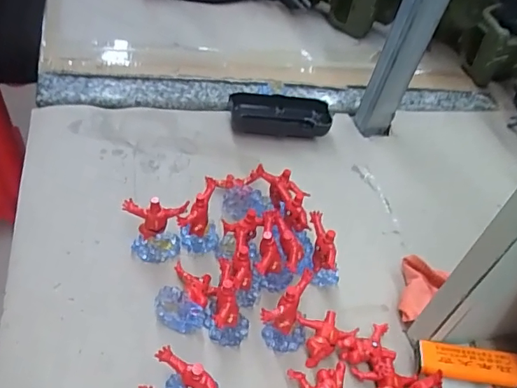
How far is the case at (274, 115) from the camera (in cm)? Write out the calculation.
Opposite edges: (230, 113), (331, 119)
Physical size: about 11.0 cm
Size in the image = sqrt((331 - 230)^2 + (119 - 113)^2) = 101 px
Focal length: about 480 px
Depth = focal length * physical size / size in the image = 480 * 11.0 / 101 = 52.3 cm
